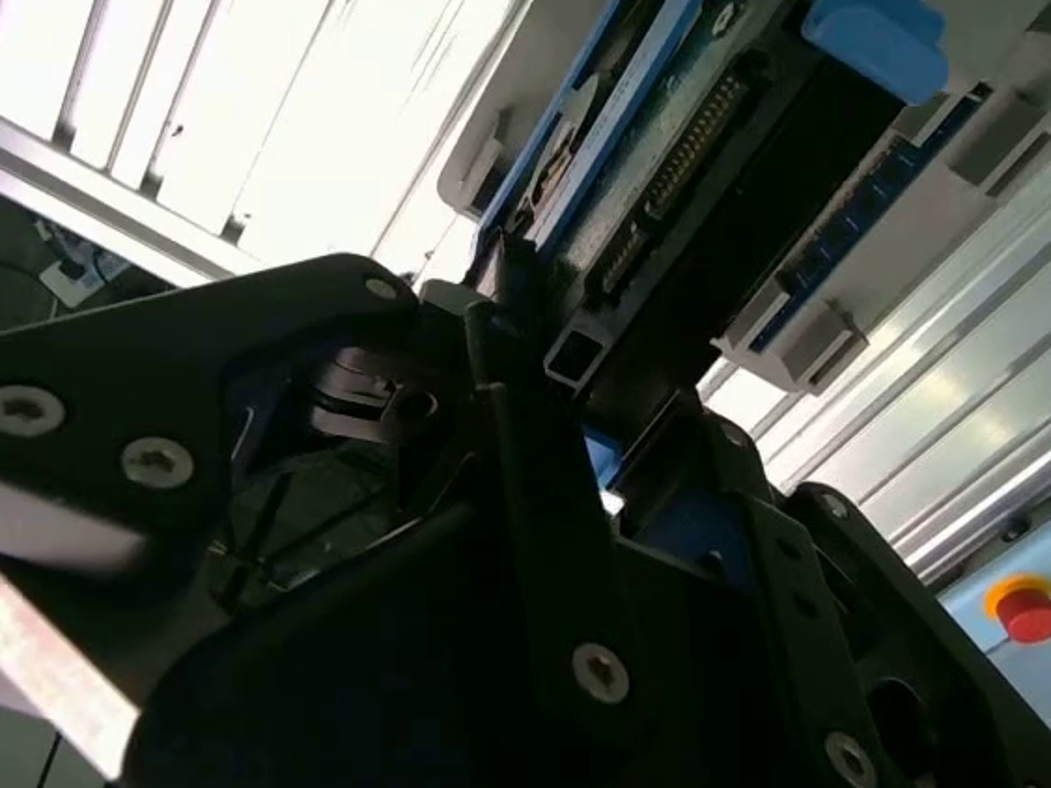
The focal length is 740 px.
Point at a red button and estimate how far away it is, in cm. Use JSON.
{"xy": [1029, 617], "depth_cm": 39.0}
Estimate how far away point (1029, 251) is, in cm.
33.9
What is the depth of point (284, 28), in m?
0.299
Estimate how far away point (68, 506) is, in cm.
6.1
